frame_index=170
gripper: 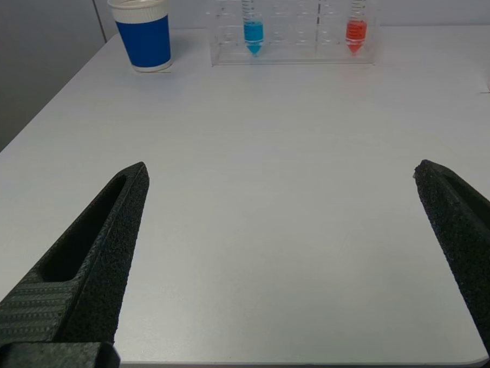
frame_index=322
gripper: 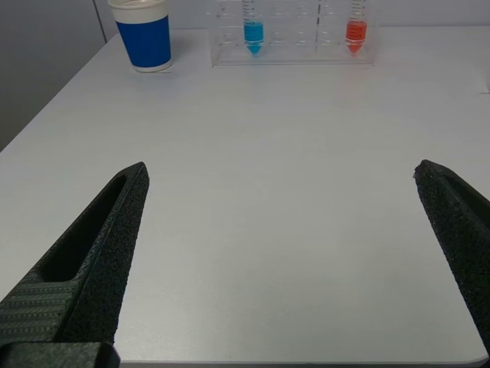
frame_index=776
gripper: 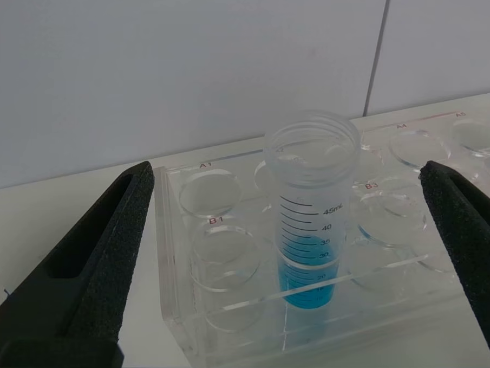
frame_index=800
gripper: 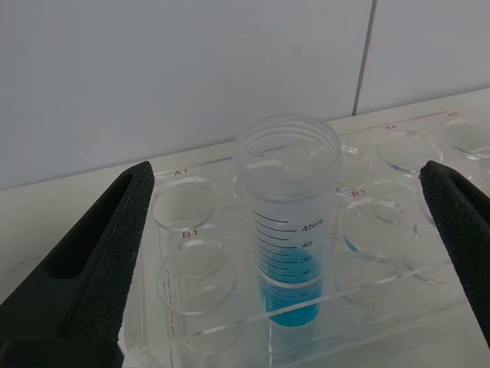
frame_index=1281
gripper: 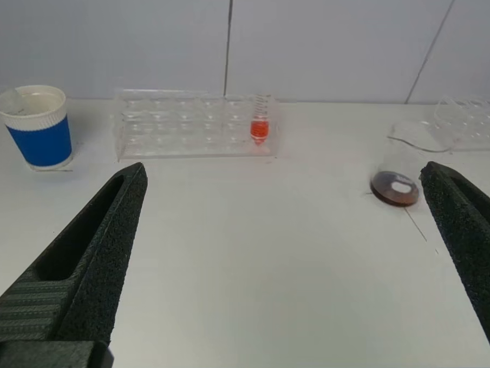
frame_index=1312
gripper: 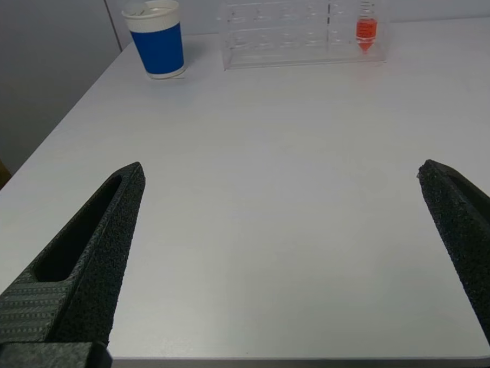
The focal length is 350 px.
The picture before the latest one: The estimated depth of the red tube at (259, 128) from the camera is 21 inches.
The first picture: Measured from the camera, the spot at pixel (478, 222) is 3 inches away.
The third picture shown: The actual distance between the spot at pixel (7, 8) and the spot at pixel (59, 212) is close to 6 inches.
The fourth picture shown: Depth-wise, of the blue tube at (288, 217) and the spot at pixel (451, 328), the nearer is the blue tube at (288, 217).
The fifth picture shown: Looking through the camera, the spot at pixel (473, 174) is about 23 inches away.
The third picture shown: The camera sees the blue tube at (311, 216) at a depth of 5 inches.
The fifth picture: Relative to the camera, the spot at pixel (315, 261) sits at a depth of 16 inches.
